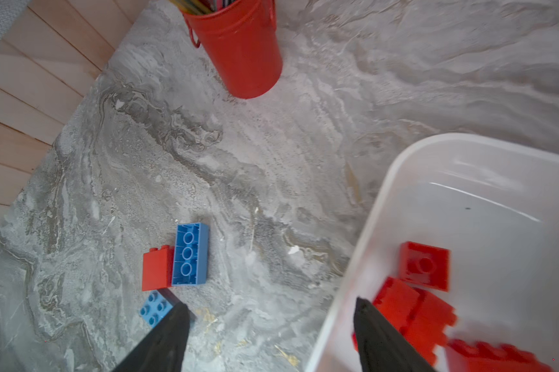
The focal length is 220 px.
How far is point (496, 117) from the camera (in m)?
0.224
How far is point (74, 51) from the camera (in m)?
0.432
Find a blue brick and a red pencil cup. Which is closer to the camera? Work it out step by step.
Blue brick: at (191, 237), depth ≈ 26.0 cm
Red pencil cup: at (236, 36), depth ≈ 23.1 cm
Depths: 23.1 < 26.0
Answer: red pencil cup
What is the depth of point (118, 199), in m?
0.323
